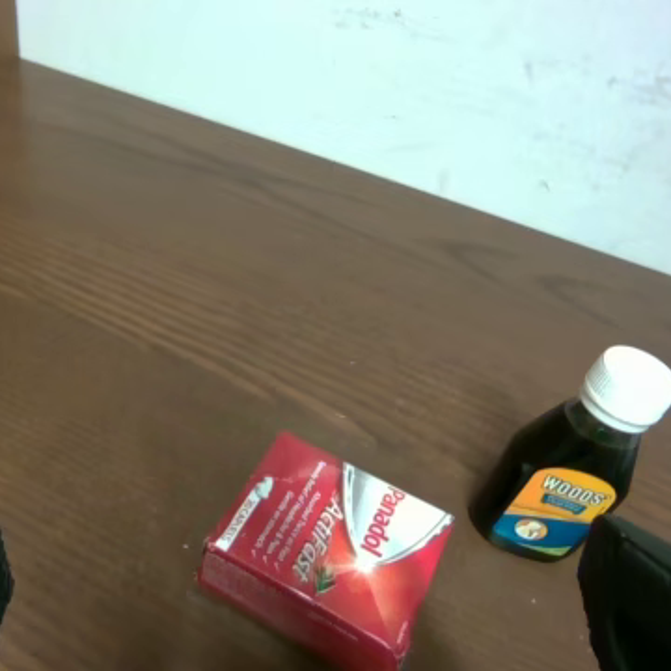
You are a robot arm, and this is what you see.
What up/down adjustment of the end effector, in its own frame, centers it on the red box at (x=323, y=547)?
0.109 meters down
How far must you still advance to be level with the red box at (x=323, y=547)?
about 0.109 meters
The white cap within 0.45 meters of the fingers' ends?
yes
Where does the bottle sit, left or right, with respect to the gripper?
right
